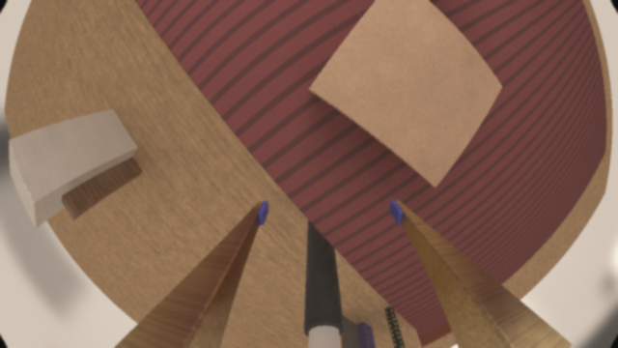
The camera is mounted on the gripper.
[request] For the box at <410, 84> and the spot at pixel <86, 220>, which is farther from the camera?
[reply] Of the box at <410, 84> and the spot at pixel <86, 220>, the camera is farther from the spot at pixel <86, 220>.
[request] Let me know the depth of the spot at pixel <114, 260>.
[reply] The distance between the lens and the spot at pixel <114, 260> is 165.5cm.
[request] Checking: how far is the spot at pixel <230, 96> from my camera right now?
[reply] The depth of the spot at pixel <230, 96> is 23.8cm.
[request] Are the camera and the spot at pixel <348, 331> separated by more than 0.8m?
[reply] Yep
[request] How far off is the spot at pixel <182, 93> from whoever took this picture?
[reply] From where the picture was taken, the spot at pixel <182, 93> is about 106.1cm away.
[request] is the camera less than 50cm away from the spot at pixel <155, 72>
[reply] Nope
